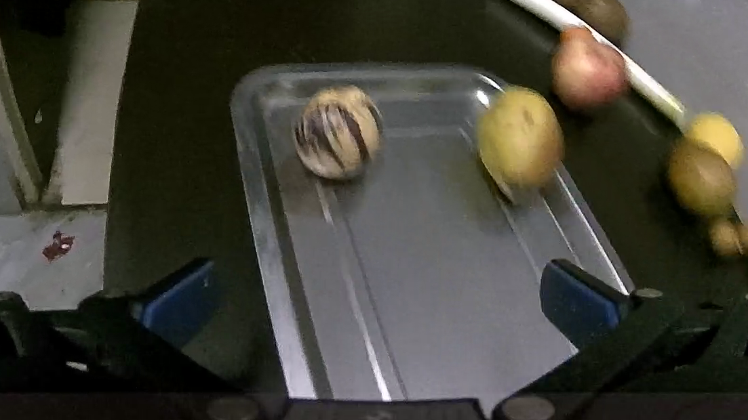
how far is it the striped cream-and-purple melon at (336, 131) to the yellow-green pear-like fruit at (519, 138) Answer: My estimate is 0.108 metres.
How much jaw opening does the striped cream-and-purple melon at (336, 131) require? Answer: About 0.045 metres, judging by the image.
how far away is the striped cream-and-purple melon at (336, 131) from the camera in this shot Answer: Depth: 0.263 metres.
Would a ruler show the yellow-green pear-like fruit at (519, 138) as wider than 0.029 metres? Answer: yes
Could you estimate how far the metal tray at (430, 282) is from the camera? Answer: Its depth is about 0.263 metres.
